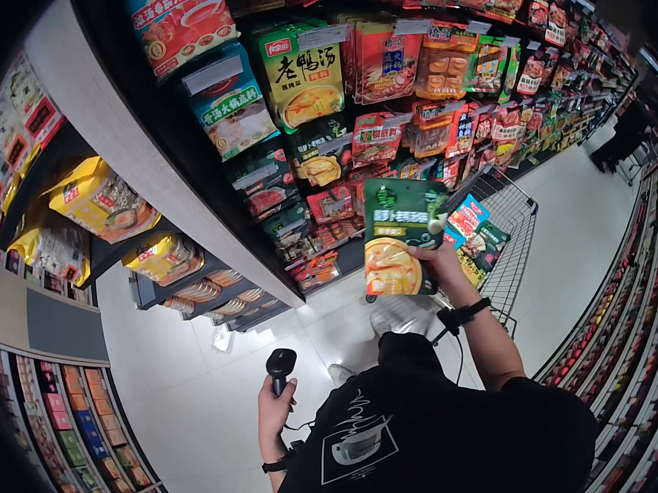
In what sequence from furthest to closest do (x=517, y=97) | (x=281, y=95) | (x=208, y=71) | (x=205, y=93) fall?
(x=517, y=97)
(x=281, y=95)
(x=205, y=93)
(x=208, y=71)

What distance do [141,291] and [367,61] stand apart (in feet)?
3.167

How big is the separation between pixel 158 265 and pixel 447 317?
736 millimetres

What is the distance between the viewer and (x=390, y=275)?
0.529 meters

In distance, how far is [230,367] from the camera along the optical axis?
1533mm

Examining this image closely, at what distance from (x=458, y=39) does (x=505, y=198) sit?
0.931 metres

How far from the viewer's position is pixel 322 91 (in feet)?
1.751

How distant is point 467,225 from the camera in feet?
3.835

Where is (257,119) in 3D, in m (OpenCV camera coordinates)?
(-0.166, -0.288, 0.506)

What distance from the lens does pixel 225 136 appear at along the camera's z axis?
1.631 ft

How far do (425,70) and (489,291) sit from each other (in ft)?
3.132

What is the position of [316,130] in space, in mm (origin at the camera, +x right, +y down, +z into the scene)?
(-41, -339, 681)

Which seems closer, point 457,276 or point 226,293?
point 457,276

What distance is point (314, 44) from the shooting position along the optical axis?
336mm

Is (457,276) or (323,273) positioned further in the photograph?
(323,273)

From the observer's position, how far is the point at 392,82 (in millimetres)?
553

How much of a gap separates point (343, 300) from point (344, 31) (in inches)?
56.23

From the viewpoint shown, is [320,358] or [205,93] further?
[320,358]

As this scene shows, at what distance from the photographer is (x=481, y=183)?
1176 mm

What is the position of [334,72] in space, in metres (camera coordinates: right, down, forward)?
(0.005, -0.424, 0.507)

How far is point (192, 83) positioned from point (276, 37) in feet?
0.805

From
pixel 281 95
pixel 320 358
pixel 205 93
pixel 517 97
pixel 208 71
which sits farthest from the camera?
pixel 320 358

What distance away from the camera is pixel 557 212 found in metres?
1.564
